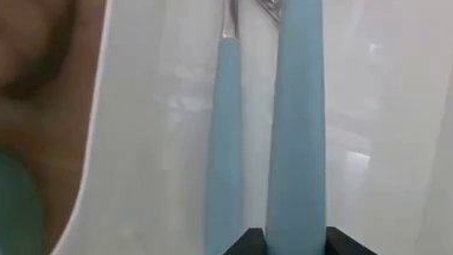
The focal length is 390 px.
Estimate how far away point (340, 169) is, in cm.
16.2
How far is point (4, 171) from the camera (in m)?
0.13
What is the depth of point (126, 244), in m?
0.16
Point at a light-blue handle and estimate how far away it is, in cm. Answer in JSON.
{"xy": [224, 145], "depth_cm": 15.2}
